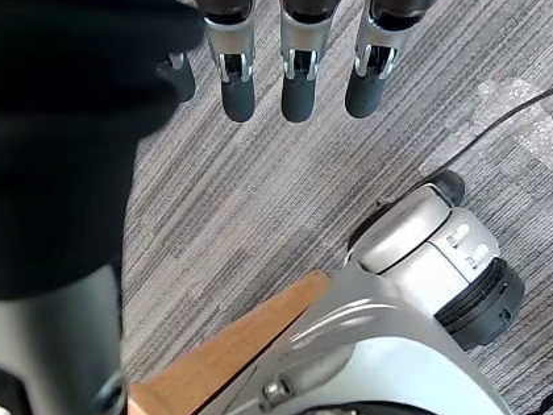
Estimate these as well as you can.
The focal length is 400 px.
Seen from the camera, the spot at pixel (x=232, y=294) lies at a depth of 799 mm.
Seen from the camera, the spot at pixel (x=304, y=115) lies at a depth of 198 mm.
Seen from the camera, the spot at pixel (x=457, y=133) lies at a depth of 647 mm.
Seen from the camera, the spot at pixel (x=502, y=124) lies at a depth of 626 mm.
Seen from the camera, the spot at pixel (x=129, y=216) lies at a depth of 860 mm.
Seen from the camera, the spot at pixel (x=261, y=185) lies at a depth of 759 mm.
